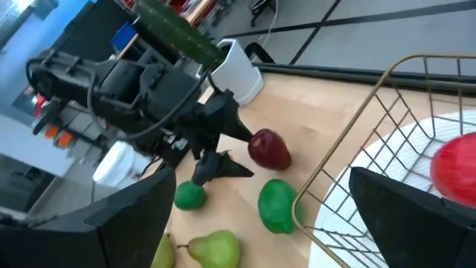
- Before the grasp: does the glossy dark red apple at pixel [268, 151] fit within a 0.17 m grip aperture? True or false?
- True
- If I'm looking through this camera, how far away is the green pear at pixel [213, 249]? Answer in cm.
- 38.9 cm
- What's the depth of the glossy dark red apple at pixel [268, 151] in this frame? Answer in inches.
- 16.4 in
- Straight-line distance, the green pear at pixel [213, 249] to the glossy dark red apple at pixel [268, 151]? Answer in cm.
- 18.5 cm
